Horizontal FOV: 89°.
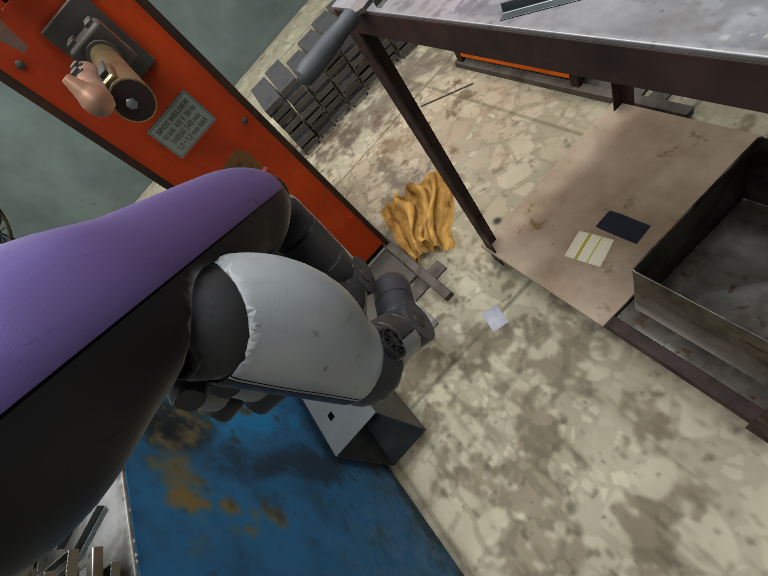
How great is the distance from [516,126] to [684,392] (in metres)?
0.871

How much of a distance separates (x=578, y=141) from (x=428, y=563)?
3.349ft

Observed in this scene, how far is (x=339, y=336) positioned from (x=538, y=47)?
294 millimetres

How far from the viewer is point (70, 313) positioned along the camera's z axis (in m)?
0.083

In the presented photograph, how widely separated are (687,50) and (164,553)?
1.914ft

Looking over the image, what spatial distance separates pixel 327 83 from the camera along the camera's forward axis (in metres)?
1.690

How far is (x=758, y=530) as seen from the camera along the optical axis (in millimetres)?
610

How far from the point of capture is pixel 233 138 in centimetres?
84.8

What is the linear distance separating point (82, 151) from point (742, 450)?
131.52 inches

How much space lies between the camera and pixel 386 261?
1253 millimetres

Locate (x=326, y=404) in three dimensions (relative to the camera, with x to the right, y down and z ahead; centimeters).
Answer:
(-12.6, 25.5, 85.6)

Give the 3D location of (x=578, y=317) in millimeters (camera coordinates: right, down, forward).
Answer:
(441, 67, 885)

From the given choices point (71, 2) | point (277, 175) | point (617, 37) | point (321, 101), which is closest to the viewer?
point (617, 37)

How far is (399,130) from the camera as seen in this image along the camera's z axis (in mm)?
1532

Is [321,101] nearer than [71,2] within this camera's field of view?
No

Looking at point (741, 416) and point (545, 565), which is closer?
point (741, 416)

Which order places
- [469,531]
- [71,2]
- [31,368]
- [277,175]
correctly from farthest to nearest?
[277,175]
[469,531]
[71,2]
[31,368]

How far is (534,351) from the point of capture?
0.903 meters

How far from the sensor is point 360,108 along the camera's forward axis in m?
1.753

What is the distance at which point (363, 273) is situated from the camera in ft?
0.838

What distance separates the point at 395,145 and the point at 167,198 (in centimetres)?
147.2

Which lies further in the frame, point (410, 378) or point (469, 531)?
point (410, 378)

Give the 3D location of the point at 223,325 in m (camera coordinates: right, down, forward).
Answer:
(-0.049, 0.011, 0.119)
